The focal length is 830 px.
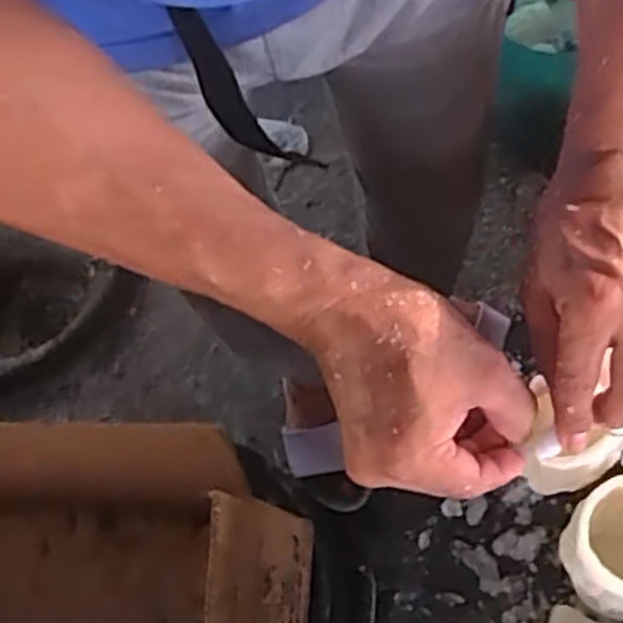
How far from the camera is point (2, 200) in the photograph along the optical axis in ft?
1.272

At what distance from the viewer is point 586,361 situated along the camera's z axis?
0.364 meters

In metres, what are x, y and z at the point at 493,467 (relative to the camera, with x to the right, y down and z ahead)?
(0.089, 0.077, 0.392)

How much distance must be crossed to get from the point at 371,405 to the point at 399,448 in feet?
0.078

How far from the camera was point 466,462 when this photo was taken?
14.94 inches

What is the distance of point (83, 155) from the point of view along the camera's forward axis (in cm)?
37.5

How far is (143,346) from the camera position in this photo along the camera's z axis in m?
1.316

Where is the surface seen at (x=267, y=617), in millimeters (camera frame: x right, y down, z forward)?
(-34, 254, 683)

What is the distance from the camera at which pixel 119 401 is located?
51.20 inches

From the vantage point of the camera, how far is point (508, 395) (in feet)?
1.251

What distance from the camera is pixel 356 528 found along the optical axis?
45.28 inches

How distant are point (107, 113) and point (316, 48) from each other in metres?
0.216

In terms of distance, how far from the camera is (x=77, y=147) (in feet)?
1.231

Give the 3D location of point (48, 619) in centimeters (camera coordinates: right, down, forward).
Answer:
(-24.8, 30.3, 84.7)
